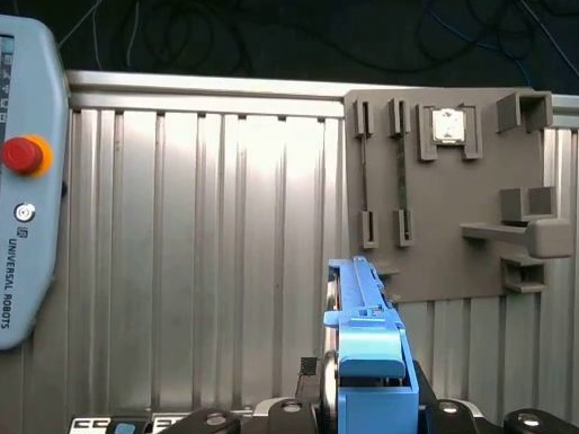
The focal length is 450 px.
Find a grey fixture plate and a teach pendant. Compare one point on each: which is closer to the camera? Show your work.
Grey fixture plate: at (446, 192), depth ≈ 45.9 cm
Teach pendant: at (8, 180), depth ≈ 39.0 cm
Compare the depths: 39.0 < 45.9
Closer to the camera: teach pendant
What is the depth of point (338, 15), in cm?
124.2
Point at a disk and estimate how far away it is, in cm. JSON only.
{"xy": [330, 390], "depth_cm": 11.3}
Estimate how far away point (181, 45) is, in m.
1.205
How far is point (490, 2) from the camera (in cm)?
127.2
